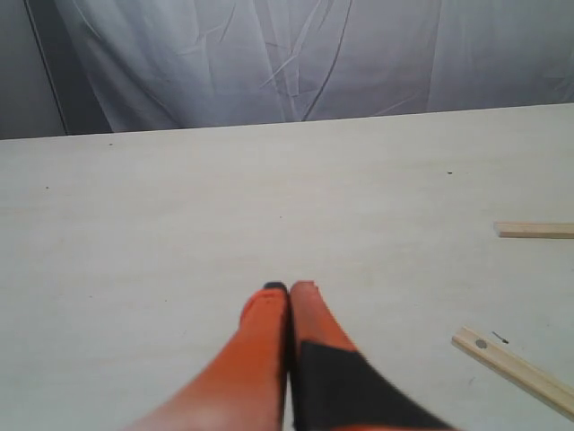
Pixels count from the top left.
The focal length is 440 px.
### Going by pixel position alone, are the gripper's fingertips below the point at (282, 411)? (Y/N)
N

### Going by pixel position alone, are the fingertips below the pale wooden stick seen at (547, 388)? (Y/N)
N

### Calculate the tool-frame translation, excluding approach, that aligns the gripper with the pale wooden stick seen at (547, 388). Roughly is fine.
right 17 cm / down 15 cm

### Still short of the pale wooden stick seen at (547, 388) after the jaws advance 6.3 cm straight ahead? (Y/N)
Y

